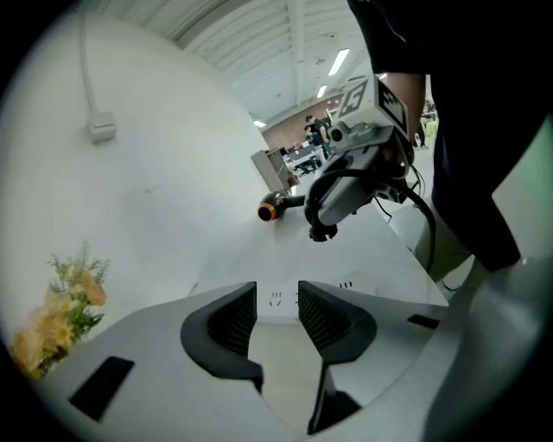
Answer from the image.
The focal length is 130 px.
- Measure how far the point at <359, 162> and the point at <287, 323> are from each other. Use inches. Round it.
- The vector from the point at <359, 162> to the point at <287, 323> has a length of 9 inches.
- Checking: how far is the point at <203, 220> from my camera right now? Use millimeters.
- The point at <203, 220> lies at roughly 490 millimeters from the camera.
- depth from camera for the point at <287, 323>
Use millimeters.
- The depth of the point at <287, 323> is 166 millimeters.
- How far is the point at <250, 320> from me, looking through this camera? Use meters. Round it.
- The depth of the point at <250, 320> is 0.10 meters.
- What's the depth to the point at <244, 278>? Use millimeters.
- The point at <244, 278> lies at roughly 297 millimeters from the camera.
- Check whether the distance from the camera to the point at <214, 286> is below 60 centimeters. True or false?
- true
